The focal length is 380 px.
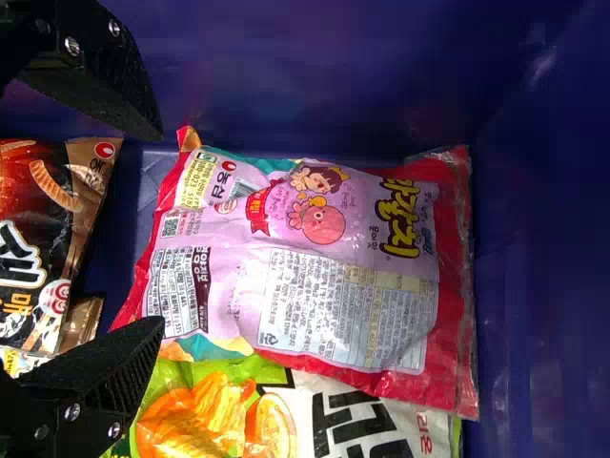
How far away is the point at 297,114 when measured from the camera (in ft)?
0.861

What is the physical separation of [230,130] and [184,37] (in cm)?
9.5

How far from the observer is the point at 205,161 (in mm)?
263

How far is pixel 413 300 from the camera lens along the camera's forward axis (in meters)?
0.229

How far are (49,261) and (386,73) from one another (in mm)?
258

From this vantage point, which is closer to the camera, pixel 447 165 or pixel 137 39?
pixel 137 39

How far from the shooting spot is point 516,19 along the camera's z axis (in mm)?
173

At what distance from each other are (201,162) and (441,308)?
186 mm

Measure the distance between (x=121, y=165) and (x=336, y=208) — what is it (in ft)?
0.674

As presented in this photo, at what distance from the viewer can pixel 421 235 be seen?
9.53 inches

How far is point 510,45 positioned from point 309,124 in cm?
13.4

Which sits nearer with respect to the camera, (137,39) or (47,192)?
(137,39)

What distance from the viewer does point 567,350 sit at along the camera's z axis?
161 mm

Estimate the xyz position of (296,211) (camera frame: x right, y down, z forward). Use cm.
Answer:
(-0.8, -1.0, 23.3)

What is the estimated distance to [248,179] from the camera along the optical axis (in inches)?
10.45

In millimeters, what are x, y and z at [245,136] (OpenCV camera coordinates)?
(-50, -71, 297)

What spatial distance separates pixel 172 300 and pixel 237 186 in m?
0.086

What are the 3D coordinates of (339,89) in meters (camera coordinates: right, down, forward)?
(0.019, -0.085, 0.231)

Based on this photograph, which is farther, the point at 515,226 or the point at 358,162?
the point at 358,162

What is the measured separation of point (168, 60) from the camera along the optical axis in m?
0.215

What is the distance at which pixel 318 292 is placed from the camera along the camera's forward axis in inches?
8.76
